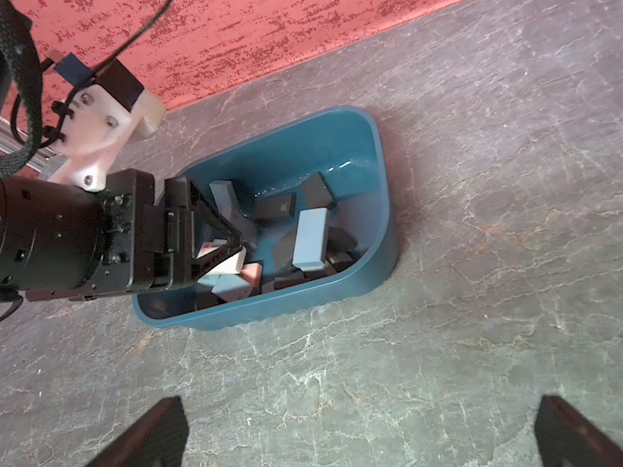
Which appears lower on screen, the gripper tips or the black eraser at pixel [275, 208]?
The gripper tips
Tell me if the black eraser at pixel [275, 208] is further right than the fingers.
No
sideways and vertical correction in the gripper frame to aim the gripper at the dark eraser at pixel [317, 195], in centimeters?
4.5 to the left, then 5.7 down
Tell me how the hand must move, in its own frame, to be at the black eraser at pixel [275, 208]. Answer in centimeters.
9.2 to the left, then 7.4 down, then 28.1 forward
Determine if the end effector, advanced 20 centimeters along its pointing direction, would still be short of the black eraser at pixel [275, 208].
Yes
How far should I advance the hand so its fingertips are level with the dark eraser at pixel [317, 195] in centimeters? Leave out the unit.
27.4
